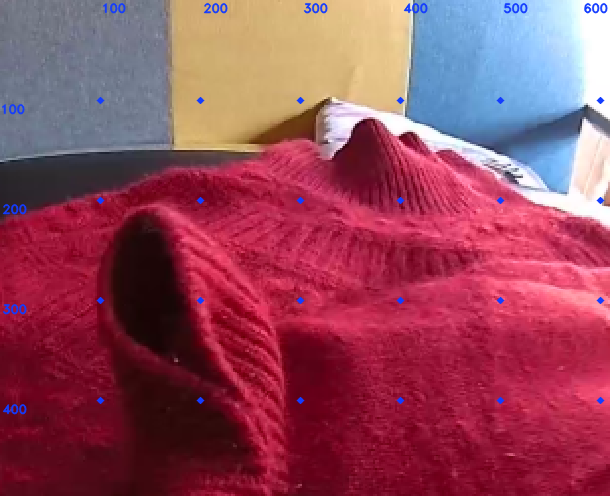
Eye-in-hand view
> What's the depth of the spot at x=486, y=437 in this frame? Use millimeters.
136 millimeters
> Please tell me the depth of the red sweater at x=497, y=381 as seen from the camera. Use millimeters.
156 millimeters
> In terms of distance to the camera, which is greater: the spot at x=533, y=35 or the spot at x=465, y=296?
The spot at x=533, y=35
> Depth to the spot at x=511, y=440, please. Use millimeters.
137 millimeters
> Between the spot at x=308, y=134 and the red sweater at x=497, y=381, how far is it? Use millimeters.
745 millimeters
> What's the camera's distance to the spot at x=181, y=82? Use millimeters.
799 millimeters
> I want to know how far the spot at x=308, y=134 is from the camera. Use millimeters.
862 millimeters
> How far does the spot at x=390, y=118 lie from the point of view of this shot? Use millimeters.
836 millimeters
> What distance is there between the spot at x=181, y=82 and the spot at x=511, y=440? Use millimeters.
779 millimeters
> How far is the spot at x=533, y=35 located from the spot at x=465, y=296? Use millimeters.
850 millimeters
